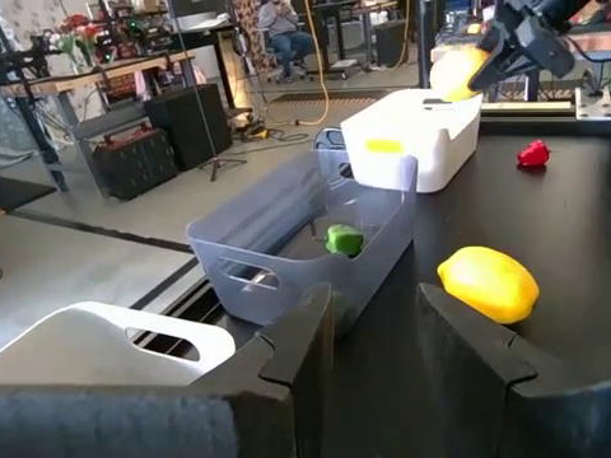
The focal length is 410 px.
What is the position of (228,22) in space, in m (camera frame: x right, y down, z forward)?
(-0.714, -1.938, 3.938)

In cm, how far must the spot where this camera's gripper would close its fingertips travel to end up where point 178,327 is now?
15.6

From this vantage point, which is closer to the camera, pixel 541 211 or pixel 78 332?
pixel 78 332

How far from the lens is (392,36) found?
4.950 metres

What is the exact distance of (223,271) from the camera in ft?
1.046

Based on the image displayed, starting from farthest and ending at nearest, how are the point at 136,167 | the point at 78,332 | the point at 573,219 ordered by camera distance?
the point at 136,167, the point at 573,219, the point at 78,332

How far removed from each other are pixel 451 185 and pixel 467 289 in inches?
9.81

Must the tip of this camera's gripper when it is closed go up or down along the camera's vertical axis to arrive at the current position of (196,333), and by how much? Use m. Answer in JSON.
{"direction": "down", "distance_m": 0.036}

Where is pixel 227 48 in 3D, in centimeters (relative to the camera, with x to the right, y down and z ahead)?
(-80.0, -186.1, 434.8)

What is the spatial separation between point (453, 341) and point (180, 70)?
4.104 metres

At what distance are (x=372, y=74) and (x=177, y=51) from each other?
2.412 metres

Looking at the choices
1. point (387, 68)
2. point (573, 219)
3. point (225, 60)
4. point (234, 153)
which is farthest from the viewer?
point (387, 68)

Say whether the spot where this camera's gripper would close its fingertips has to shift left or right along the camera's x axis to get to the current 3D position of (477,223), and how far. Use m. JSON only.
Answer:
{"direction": "right", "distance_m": 0.158}

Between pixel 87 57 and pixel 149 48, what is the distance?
1.945 feet

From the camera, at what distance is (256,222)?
413mm

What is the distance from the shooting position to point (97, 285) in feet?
6.937

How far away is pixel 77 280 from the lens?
7.234ft

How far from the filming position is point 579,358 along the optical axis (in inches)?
9.71

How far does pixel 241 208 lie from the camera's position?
389 millimetres

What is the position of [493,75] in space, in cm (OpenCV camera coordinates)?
(19.7, -16.1, 41.8)

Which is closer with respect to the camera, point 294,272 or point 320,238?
point 294,272

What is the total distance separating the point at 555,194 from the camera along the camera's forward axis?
43.3 cm

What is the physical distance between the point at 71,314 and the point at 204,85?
11.401 ft

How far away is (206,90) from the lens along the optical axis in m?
3.459

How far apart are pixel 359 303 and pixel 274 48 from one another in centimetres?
511.7

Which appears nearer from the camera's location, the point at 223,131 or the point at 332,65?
the point at 223,131

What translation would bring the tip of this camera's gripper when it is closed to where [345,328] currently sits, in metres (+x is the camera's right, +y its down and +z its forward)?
(0.011, 0.055, 0.201)
